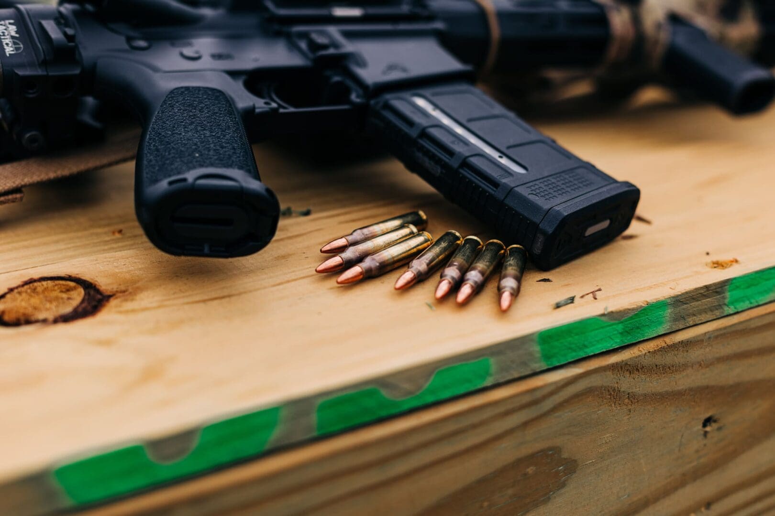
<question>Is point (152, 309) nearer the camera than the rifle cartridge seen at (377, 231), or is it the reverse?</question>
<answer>Point (152, 309)</answer>
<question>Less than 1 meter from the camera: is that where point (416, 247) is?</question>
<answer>Yes</answer>
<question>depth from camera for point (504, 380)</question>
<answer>0.387 meters</answer>
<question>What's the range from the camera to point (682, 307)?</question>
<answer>0.424 meters</answer>
